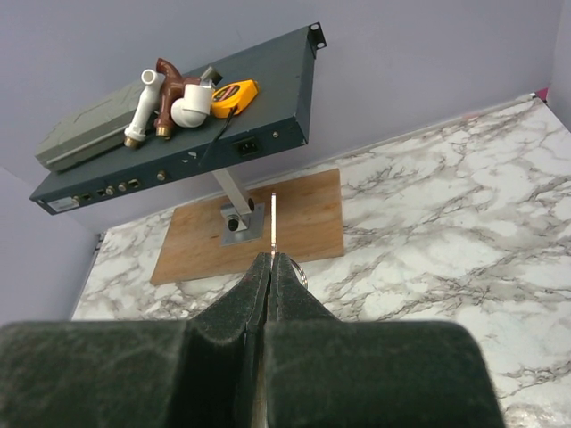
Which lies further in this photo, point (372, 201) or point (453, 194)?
point (372, 201)

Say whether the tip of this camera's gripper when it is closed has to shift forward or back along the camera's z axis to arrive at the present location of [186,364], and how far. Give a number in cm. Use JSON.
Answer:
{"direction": "back", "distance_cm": 11.3}

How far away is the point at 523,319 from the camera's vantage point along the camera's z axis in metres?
0.474

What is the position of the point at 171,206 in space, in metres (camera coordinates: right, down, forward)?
(-0.315, -0.026, 0.950)

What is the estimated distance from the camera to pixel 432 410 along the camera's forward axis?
2.9 centimetres

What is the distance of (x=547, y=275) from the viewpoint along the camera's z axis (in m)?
0.496

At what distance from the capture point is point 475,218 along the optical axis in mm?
593

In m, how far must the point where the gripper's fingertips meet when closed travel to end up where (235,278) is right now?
0.580

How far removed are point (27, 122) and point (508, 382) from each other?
0.990 m

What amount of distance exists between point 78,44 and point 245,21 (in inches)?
12.36

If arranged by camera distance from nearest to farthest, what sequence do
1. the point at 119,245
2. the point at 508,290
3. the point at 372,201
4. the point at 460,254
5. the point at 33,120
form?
the point at 508,290
the point at 460,254
the point at 372,201
the point at 33,120
the point at 119,245

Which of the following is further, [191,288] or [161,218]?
[161,218]

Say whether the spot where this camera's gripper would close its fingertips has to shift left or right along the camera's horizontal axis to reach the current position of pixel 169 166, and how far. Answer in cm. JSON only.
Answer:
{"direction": "left", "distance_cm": 14.9}

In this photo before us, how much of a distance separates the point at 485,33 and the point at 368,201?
37.3cm

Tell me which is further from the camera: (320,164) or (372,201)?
(320,164)

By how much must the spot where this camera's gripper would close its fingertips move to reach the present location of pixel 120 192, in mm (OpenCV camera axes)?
(-234, -54, 353)

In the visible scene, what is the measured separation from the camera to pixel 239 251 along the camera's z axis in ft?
2.425

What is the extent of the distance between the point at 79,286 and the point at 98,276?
0.288 feet

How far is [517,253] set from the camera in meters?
0.530

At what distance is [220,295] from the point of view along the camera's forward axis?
27.56 inches

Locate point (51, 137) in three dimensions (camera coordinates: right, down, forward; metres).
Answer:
(-0.374, -0.124, 0.547)

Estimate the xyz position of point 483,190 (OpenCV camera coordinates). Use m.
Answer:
(0.348, -0.046, 0.620)

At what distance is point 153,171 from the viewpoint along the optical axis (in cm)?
47.0

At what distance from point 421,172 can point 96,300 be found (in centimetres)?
79.3

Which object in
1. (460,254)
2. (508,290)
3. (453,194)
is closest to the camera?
(508,290)

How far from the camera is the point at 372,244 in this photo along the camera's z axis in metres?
0.639

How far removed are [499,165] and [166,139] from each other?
579mm
